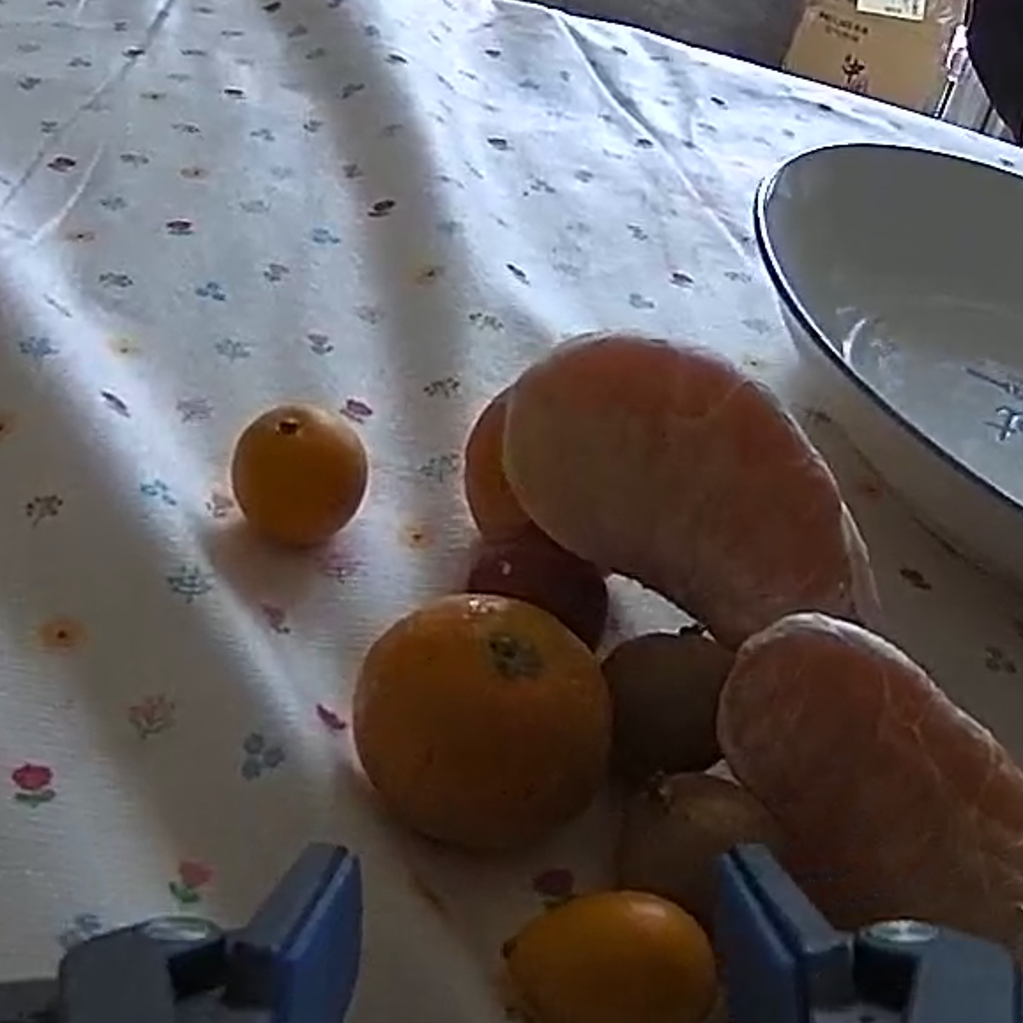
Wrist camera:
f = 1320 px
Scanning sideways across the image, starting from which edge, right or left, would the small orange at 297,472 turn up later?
right

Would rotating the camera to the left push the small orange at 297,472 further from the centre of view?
no

